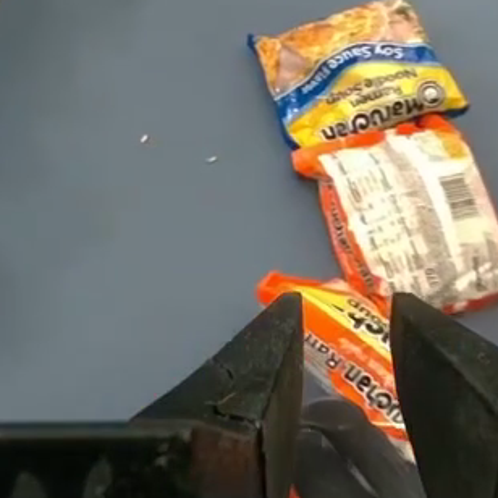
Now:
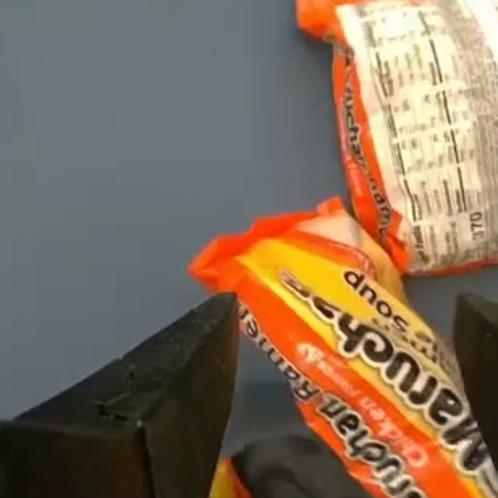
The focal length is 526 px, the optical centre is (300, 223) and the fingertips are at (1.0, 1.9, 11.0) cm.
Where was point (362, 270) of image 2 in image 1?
[359, 301]
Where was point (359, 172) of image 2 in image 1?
[347, 257]
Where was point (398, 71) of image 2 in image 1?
[362, 186]
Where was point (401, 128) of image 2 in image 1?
[370, 220]
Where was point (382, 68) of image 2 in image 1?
[352, 186]
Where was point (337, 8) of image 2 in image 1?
[318, 157]
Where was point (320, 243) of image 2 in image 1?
[331, 290]
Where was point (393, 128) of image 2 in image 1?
[365, 221]
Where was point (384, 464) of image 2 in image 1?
[390, 409]
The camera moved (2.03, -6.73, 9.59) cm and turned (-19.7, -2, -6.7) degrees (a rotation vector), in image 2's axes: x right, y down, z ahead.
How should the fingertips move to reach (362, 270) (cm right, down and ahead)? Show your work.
In image 1: (359, 301)
Lens distortion: small
With the camera's turn undone = (359, 301) rotated by (19.7, 2, 6.7) degrees = (379, 126)
Parallax in y = 126 - 270 = -144 px
Pixels from centre = 126 - 223 = -97 px
Depth = (focal length × move down - pixels from centre × move ahead) / parallax = (526 × (-6.73) - (-97) × 9.59) / (-144) = (-3539.98 - (-930.23)) / (-144) = -2609.75 / (-144) = 18.1 cm
Right of the camera = (x - centre x) × depth / focal length = (362 - 300) × 18.1 / 526 = 2.1 cm
Down from the camera = (y - centre y) × depth / focal length = (270 - 223) × 18.1 / 526 = 1.6 cm
From the fingertips = (right, down, depth) - fingertips = (2.1, 1.6, 18.1) - (1.0, 1.9, 11.0) = (1.1, -0.3, 7.1) cm
Between the fingers? no
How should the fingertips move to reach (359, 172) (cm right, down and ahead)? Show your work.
In image 1: (347, 257)
Lens distortion: small
With the camera's turn undone = (347, 257) rotated by (19.7, 2, 6.7) degrees = (374, 79)
Parallax in y = 79 - 172 = -93 px
Pixels from centre = 79 - 223 = -144 px
Depth = (focal length × move down - pixels from centre × move ahead) / parallax = (526 × (-6.73) - (-144) × 9.59) / (-93) = (-3539.98 - (-1380.96)) / (-93) = -2159.02 / (-93) = 23.2 cm
Right of the camera = (x - centre x) × depth / focal length = (359 - 300) × 23.2 / 526 = 2.6 cm
Down from the camera = (y - centre y) × depth / focal length = (172 - 223) × 23.2 / 526 = -2.2 cm
From the fingertips = (right, down, depth) - fingertips = (2.6, -2.2, 23.2) - (1.0, 1.9, 11.0) = (1.6, -4.1, 12.2) cm
Between the fingers? no
